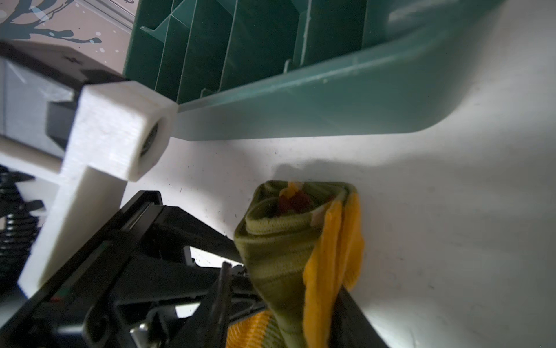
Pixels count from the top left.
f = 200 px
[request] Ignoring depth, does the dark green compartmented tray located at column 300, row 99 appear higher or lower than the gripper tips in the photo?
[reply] The dark green compartmented tray located at column 300, row 99 is higher in the photo.
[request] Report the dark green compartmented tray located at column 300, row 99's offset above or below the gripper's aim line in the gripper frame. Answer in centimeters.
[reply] Go 7.7 cm up.
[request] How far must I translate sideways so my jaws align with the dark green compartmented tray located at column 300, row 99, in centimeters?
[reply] Probably 1.0 cm to the right.
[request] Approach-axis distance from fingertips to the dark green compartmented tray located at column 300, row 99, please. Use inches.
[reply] 0.6 in forward.
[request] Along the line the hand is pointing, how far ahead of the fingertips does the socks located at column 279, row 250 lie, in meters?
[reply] The socks located at column 279, row 250: 0.008 m.
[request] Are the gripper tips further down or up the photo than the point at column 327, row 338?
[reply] In the photo, the gripper tips appear further up.
